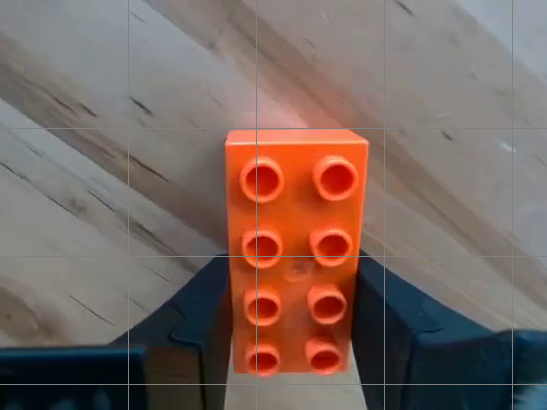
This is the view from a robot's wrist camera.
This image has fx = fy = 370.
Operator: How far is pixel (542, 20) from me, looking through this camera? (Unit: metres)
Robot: 0.090
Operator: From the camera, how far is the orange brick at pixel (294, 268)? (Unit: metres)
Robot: 0.089
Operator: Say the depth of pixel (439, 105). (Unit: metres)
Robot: 0.096
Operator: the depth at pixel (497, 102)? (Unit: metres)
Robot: 0.096
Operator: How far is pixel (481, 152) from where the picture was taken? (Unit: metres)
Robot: 0.101
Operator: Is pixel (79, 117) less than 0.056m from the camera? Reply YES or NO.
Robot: NO
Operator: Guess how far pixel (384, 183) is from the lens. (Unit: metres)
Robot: 0.104
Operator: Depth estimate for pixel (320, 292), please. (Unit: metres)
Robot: 0.088
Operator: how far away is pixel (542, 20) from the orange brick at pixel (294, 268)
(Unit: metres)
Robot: 0.082
